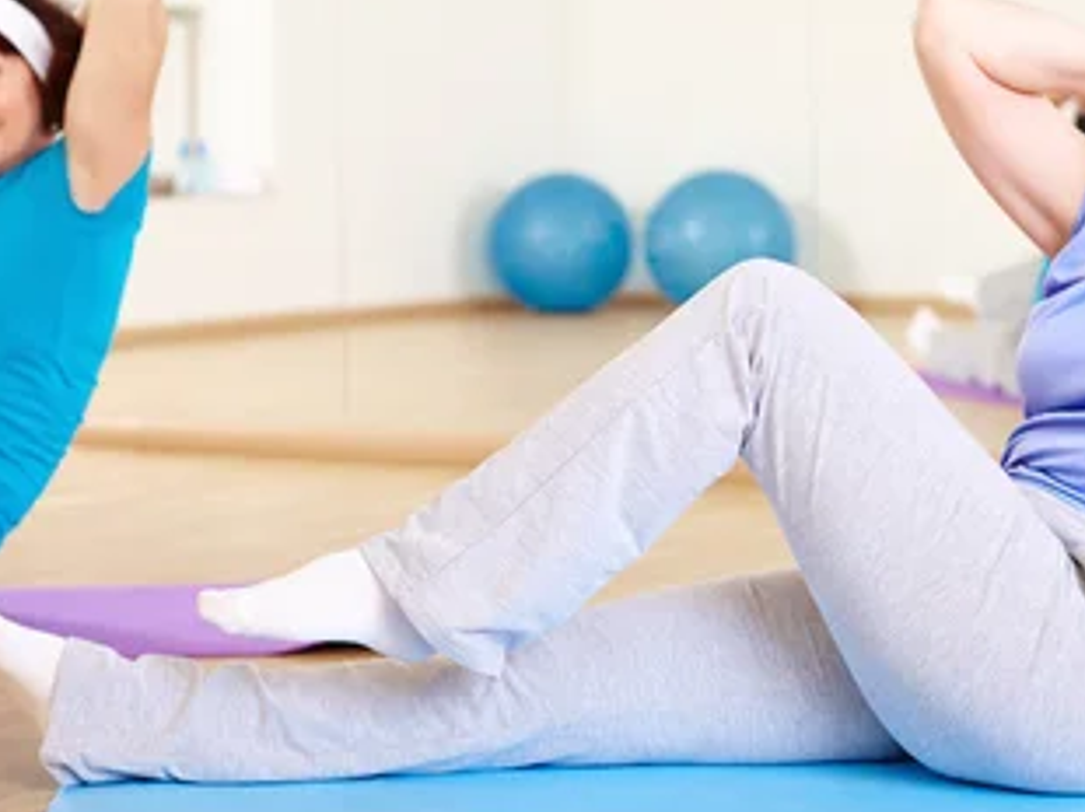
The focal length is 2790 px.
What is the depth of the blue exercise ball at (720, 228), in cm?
547.3
